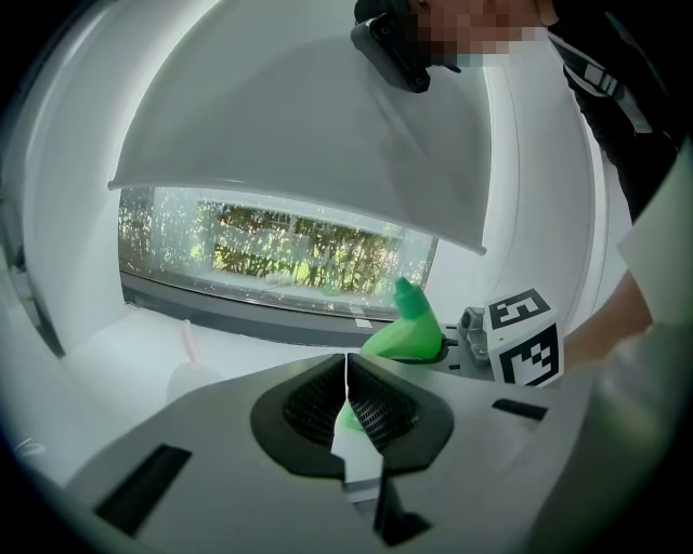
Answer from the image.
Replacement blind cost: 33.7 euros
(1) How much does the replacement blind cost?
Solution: 33.7 euros
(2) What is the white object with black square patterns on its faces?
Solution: It is a cube covered in printed square markers.
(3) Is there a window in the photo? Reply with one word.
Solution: Yes
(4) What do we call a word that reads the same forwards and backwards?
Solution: A word that reads the same in both directions is called a palindrome.
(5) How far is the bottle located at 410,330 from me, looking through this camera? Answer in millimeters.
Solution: Roughly 143mm.
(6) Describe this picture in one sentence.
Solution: A gripper points towards a green bottle near a window with a partly lowered blind, while a person in dark clothing is at the upper right.
